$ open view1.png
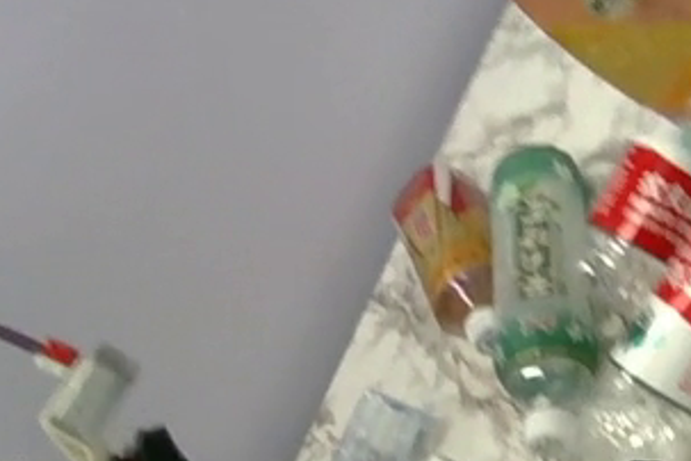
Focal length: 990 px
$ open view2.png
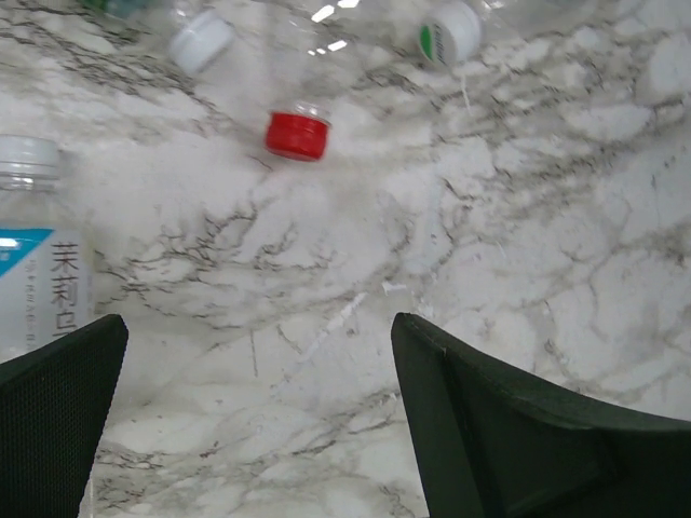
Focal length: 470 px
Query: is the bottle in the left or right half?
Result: left
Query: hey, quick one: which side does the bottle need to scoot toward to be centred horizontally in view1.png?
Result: left
